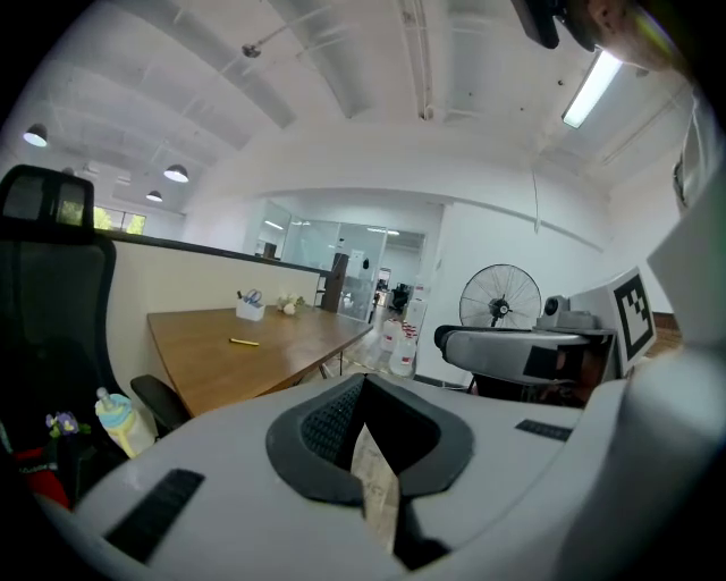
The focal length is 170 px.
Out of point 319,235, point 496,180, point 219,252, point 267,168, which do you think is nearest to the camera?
point 219,252

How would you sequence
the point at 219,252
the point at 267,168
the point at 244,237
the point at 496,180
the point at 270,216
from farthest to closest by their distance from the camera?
the point at 270,216 → the point at 244,237 → the point at 267,168 → the point at 496,180 → the point at 219,252

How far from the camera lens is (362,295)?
4.052 metres

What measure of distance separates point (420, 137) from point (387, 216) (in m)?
1.961

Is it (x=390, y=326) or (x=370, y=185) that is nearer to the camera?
(x=370, y=185)

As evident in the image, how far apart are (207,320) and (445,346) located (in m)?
0.811

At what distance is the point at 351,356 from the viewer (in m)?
2.233

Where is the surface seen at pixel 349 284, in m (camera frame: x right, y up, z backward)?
(-0.343, 0.142, -4.122)

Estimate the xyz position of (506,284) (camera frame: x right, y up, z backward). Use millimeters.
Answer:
(1227, 51, -1229)

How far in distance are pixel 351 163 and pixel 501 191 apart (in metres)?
1.979

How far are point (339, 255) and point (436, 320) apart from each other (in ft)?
4.543

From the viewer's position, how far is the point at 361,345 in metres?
2.687

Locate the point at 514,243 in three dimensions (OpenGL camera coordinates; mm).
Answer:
(1642, 512, -1485)

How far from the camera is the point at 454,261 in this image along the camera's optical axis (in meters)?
1.716

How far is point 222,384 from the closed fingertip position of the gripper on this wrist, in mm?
403

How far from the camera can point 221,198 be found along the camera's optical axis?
3002 mm

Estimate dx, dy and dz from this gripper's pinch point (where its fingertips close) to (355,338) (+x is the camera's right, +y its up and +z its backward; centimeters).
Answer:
(-5.1, -19.2, -73.1)

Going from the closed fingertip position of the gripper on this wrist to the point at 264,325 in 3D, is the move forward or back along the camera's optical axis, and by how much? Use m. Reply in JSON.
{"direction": "forward", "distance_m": 0.582}

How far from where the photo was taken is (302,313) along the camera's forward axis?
102.0cm

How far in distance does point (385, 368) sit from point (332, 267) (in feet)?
4.789

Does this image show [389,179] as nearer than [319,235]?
Yes

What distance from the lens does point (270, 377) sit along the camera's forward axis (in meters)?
0.377

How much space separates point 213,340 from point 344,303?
3.710 metres

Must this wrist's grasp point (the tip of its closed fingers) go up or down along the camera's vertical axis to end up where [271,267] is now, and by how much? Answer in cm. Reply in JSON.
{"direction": "up", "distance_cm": 19.9}

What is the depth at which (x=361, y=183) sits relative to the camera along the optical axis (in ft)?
6.669

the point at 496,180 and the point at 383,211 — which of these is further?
the point at 383,211

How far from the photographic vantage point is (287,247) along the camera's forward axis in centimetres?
423.3
